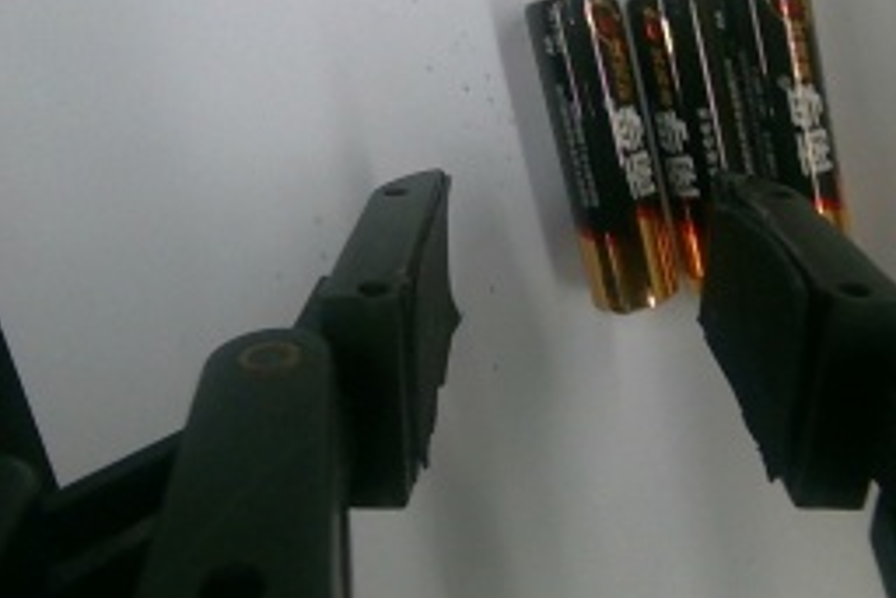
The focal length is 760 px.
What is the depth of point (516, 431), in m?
0.13
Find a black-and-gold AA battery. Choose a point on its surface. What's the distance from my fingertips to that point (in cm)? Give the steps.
Where the fingertips would meet: at (577, 257), depth: about 11.2 cm
Black-and-gold AA battery: at (575, 29), depth: about 11.6 cm
Ahead = object depth - fingertip depth = 11.6 - 11.2 = 0.4 cm
Right of the fingertips: about 0.0 cm
Down from the fingertips: about -3.4 cm
Distance = sqrt(ahead^2 + right^2 + down^2) = sqrt(0.4^2 + 0.0^2 + (-3.4)^2) = 3.4 cm
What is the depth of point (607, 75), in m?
0.12
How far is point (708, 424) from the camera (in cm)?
13.7
